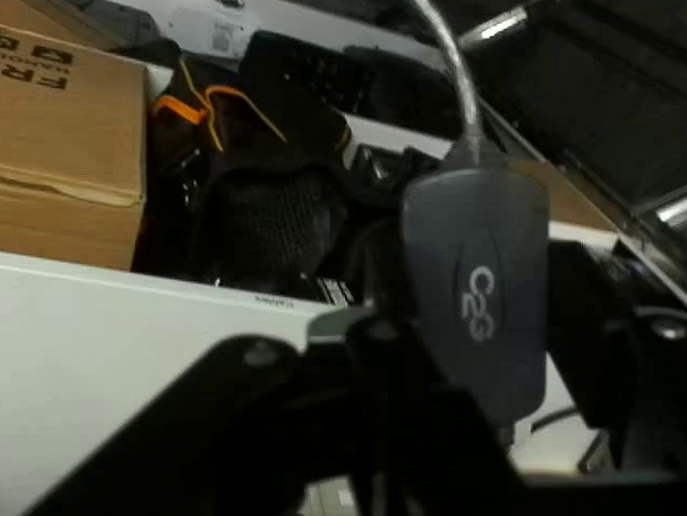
Measure pixel x=572, y=283 to pixel x=472, y=314, straight line. Report lengths in millimetres.
Answer:
20
Between pixel x=566, y=256 and pixel x=164, y=430, what's closest to the camera?
Answer:
pixel x=164, y=430
Distance between pixel x=419, y=230 and pixel x=566, y=256 please
Report lengths in millimetres.
Answer:
33
What is the distance between the camera and pixel x=472, y=314? Report lengths in millimetres.
Answer:
149
What's the range from the camera to pixel x=526, y=217? Report lengths in millimetres.
Answer:
150
how far pixel x=164, y=430 from pixel x=475, y=242
Report lengths in millimetres.
Answer:
72
Let me know the depth of pixel x=572, y=283. Report lengths in millimetres.
Answer:
150
Depth to pixel x=419, y=230, please. Report lengths in millimetres.
Answer:
151
